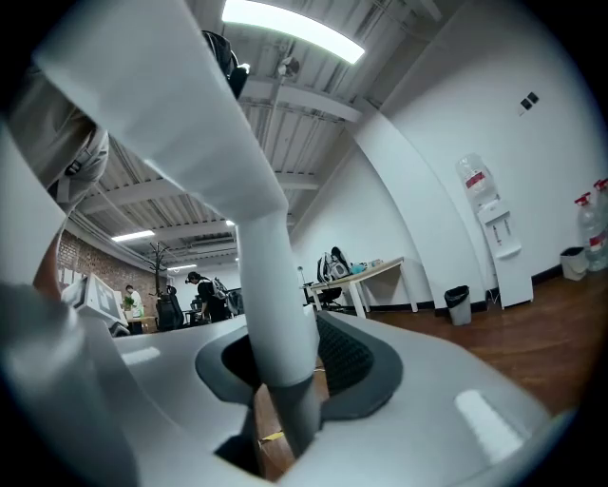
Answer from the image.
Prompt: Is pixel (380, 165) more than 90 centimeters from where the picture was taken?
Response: Yes

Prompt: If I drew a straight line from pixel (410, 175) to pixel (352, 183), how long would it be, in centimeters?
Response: 112.3

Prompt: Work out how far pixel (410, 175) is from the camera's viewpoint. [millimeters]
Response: 1239

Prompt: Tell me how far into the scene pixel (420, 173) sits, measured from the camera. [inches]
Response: 44.9

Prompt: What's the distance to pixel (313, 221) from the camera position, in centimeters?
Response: 365.1

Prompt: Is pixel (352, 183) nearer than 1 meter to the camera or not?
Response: No

